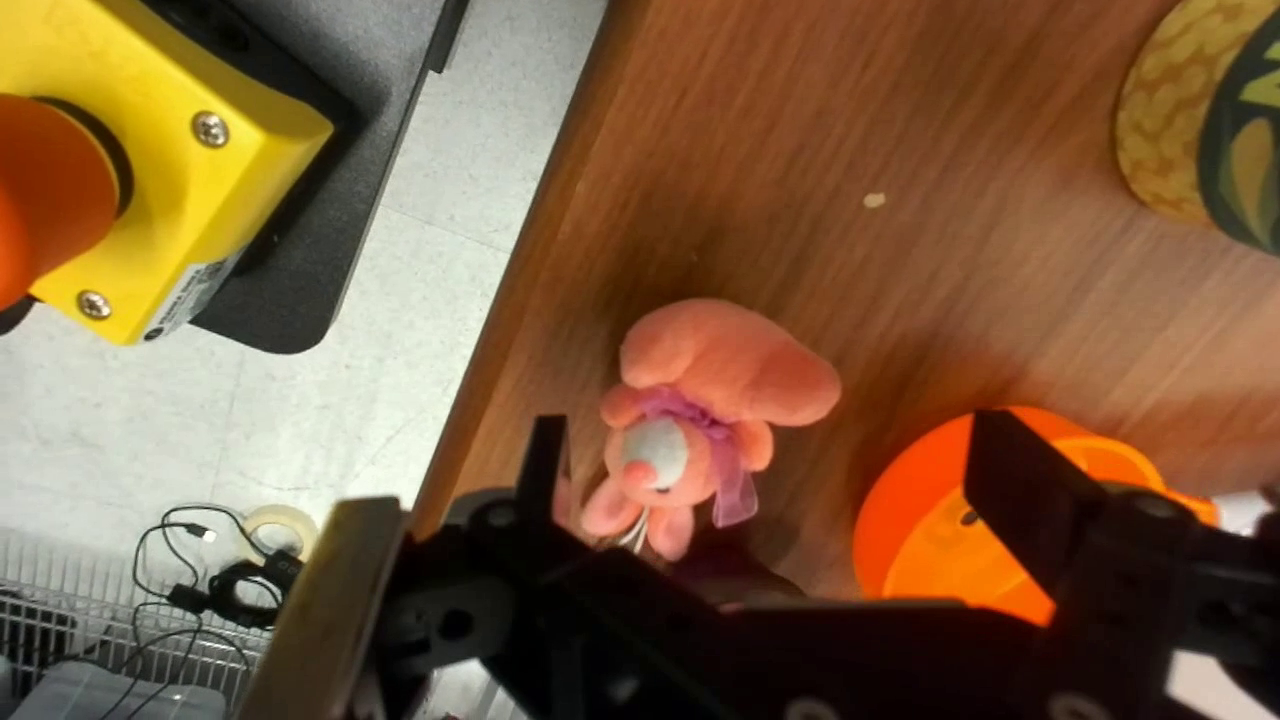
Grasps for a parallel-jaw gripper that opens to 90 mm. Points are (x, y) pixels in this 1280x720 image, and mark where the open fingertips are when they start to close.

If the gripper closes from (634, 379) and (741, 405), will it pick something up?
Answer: No

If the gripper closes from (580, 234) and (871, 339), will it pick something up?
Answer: No

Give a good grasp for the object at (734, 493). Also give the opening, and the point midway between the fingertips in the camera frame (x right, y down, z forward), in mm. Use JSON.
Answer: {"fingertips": [[558, 427], [858, 345]], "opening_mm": 84, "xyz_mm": [18, 8, 200]}

